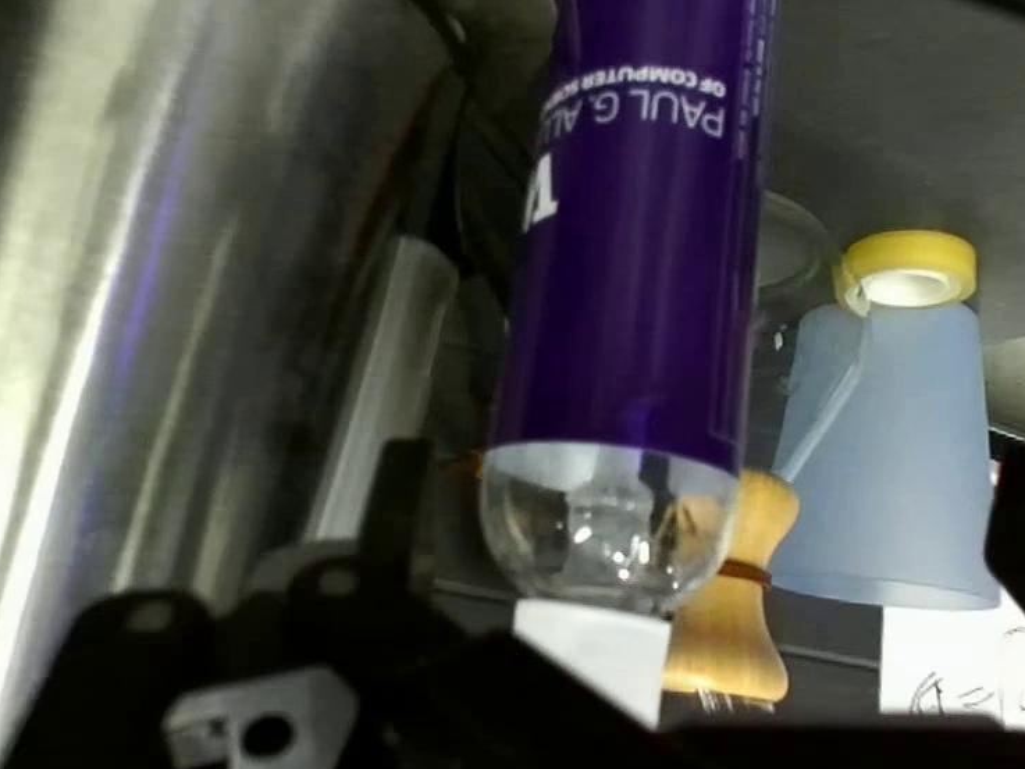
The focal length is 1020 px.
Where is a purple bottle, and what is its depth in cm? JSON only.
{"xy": [637, 185], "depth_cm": 18.2}
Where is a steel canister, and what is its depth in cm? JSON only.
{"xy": [53, 323], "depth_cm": 20.3}
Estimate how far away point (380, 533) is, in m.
0.126
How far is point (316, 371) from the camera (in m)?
0.218
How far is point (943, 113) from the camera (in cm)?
29.3
